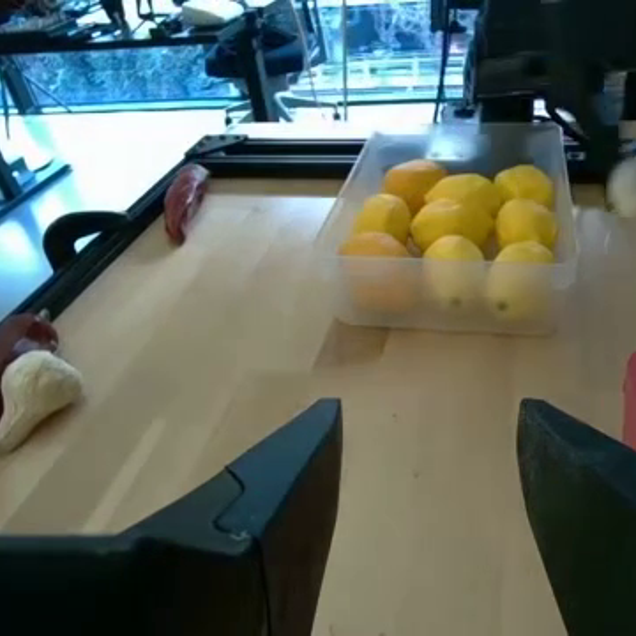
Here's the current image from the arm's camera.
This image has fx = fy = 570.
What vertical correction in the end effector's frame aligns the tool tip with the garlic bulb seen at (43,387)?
Down by 4.4 in

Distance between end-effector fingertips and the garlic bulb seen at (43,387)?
About 13.9 in

